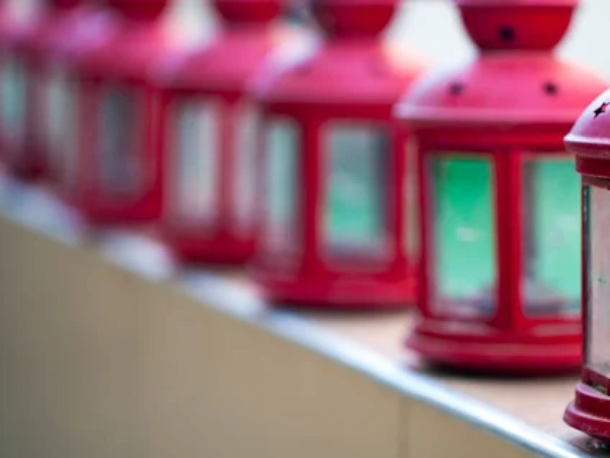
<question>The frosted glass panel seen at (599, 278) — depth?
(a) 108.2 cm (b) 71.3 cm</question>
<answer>a</answer>
